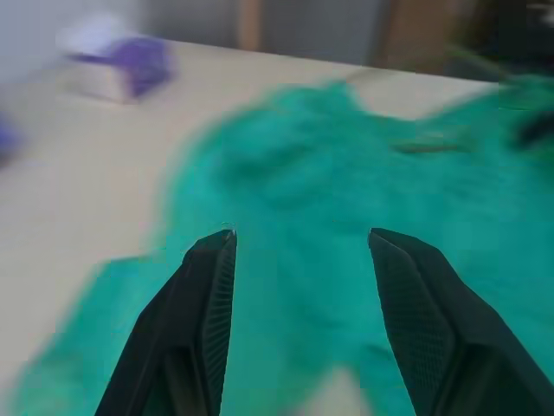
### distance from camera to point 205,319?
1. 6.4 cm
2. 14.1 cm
1

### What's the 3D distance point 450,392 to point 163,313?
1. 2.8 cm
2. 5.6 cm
2

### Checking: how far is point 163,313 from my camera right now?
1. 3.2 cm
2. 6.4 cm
2

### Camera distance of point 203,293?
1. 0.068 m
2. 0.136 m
1

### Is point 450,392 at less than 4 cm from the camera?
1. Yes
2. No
2

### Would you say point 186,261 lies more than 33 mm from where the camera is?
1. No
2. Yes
2

